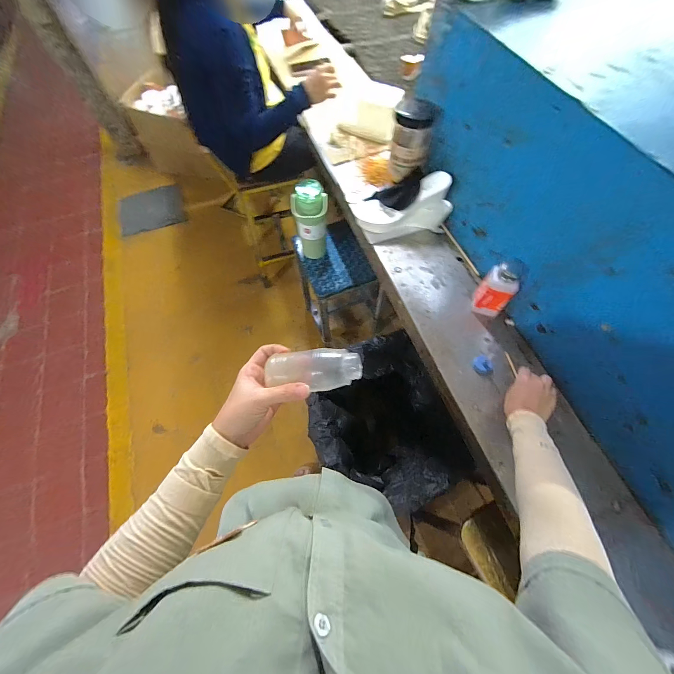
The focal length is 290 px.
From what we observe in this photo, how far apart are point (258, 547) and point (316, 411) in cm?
59.8

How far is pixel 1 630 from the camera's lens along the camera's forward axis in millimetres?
216

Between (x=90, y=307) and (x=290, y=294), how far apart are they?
43.45 inches

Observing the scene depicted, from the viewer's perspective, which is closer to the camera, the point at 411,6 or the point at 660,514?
the point at 660,514

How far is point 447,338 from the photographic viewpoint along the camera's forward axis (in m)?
0.636

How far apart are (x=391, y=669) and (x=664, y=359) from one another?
0.515 meters

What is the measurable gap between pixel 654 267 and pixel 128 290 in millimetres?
1968

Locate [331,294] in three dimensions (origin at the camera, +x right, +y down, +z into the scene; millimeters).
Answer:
(-21, -148, 1020)

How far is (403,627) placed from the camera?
0.192m

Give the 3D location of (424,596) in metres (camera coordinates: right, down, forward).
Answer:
(0.062, 0.185, 0.210)

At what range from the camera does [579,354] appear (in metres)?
0.526

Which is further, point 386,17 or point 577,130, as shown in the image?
point 386,17

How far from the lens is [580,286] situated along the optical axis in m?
0.487

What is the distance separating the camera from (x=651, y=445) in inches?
18.43

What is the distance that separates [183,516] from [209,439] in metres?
0.077

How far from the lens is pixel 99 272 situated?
179.1 cm

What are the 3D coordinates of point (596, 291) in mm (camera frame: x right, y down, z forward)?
(411, -72, 466)

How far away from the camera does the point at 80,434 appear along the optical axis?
4.441ft

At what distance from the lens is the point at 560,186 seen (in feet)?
1.539

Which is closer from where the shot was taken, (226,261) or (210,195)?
(226,261)

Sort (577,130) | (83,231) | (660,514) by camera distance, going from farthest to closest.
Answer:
(83,231) > (660,514) > (577,130)

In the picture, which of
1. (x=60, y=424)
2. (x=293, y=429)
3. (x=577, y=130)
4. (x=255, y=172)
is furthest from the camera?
(x=60, y=424)

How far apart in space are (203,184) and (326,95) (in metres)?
1.611
